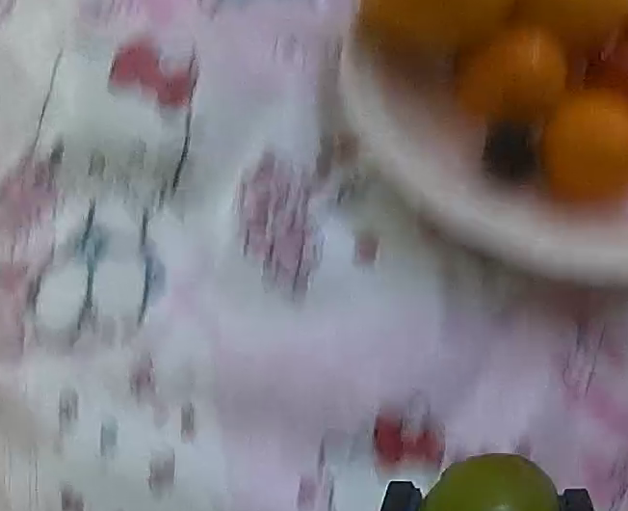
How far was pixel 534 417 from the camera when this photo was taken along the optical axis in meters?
0.187

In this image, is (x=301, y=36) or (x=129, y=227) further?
(x=301, y=36)

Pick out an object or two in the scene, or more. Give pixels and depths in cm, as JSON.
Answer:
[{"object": "dark berry", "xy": [509, 147], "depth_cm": 21.6}]

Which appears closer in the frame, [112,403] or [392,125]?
[112,403]

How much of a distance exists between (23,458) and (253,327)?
9.9 centimetres

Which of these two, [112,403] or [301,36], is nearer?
[112,403]

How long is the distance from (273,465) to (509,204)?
128mm

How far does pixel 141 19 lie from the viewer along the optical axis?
10.13 inches

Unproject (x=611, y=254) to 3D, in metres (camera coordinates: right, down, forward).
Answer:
(0.099, -0.003, 0.183)

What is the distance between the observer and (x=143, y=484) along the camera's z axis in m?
0.180

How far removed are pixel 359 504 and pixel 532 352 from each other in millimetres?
81

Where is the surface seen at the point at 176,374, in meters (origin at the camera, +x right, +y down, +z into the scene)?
(-0.048, 0.038, 0.197)

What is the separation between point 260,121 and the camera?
231 millimetres

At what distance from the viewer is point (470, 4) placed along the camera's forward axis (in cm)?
20.7

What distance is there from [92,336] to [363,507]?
11.1cm

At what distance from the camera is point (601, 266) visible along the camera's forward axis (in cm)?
17.7

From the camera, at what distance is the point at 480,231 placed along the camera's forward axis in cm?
18.8

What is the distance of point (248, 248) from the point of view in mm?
215
